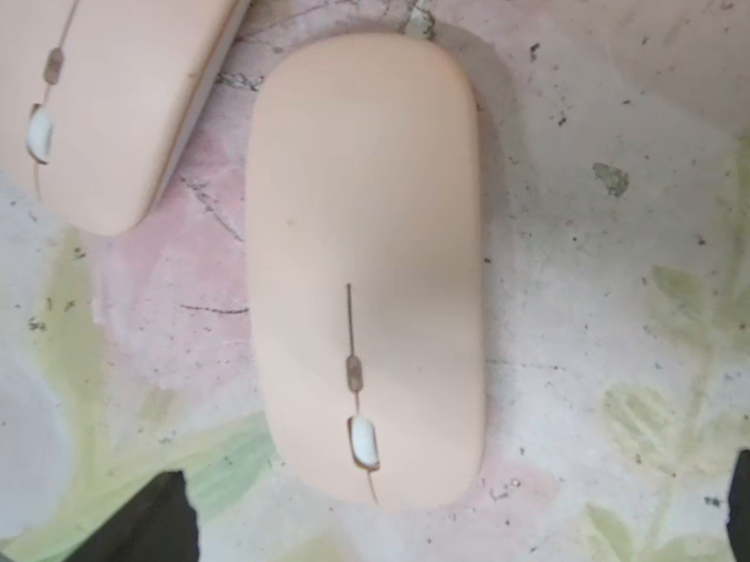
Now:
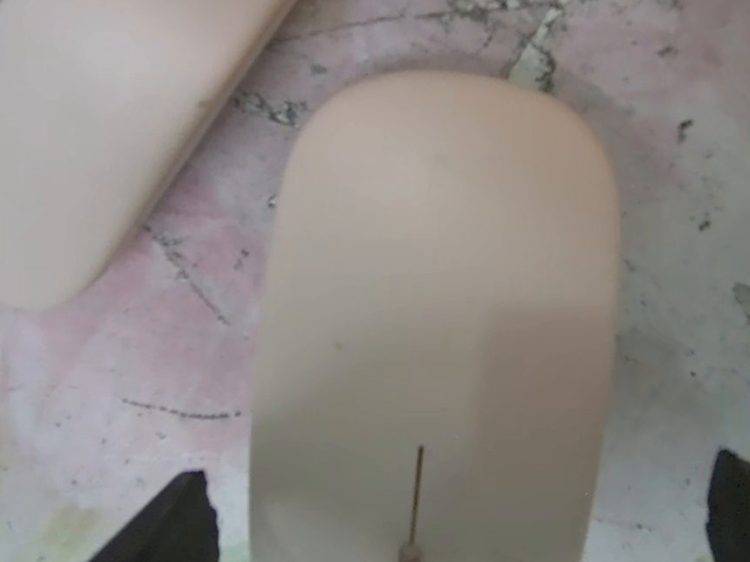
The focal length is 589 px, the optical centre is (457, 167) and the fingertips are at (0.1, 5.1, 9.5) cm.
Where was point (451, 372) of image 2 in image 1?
[364, 233]
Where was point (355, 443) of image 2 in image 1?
[306, 290]
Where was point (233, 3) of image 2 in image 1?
[200, 9]
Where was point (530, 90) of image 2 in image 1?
[417, 40]
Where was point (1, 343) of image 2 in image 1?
[101, 273]
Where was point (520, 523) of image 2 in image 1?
[426, 337]
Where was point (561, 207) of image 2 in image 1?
[429, 113]
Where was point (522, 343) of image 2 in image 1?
[409, 209]
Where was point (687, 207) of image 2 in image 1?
[547, 109]
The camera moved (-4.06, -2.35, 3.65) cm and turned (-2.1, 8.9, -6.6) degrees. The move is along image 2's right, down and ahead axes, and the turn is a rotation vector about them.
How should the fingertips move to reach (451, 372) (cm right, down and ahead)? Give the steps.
Match in image 1: (364, 233)
Lens distortion: small
Corrected for the turn = (364, 233) rotated by (2.1, -8.9, 6.6) degrees = (262, 196)
Parallax in x = 262 - 451 = -189 px
Pixels from centre = 262 - 457 = -195 px
Depth = (focal length · move right - pixels from centre · move ahead) / parallax = (589 · (-4.06) - (-195) · 3.65) / (-189) = (-2391.34 - (-711.75)) / (-189) = -1679.59 / (-189) = 8.9 cm
Right of the camera ≈ -0.1 cm
Down from the camera ≈ 2.9 cm
Offset = (right, down, depth) - fingertips = (-0.1, 2.9, 8.9) - (0.1, 5.1, 9.5) = (-0.2, -2.2, -0.6) cm
Between the fingers? no
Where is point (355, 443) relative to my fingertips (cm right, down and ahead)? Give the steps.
Match in image 1: (306, 290)
Lens distortion: small
Corrected for the turn = (306, 290) rotated by (2.1, -8.9, 6.6) degrees = (192, 249)
Parallax in y = 249 - 443 = -194 px
Pixels from centre = 249 - 167 = 82 px
Depth = (focal length · move down - pixels from centre · move ahead) / parallax = (589 · (-2.35) - 82 · 3.65) / (-194) = (-1384.15 - 299.3) / (-194) = -1683.45 / (-194) = 8.7 cm
Right of the camera ≈ -1.5 cm
Down from the camera ≈ 3.8 cm
Offset = (right, down, depth) - fingertips = (-1.5, 3.8, 8.7) - (0.1, 5.1, 9.5) = (-1.6, -1.3, -0.8) cm
Between the fingers? maybe
